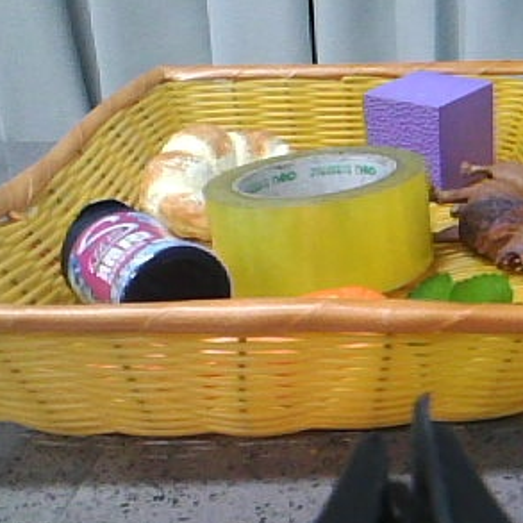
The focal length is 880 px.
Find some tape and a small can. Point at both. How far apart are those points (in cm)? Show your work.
Tape: pixel (331, 216), depth ≈ 39.0 cm
Small can: pixel (120, 252), depth ≈ 35.9 cm
Offset in the image plane ≈ 8.5 cm
Depth offset = 39.0 − 35.9 = 3.1 cm
Total distance = √(offset in the image plane² + depth offset²) = √(8.5² + 3.1²) = 9.0 cm
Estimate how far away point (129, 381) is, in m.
0.280
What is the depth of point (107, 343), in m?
0.266
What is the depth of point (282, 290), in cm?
40.1
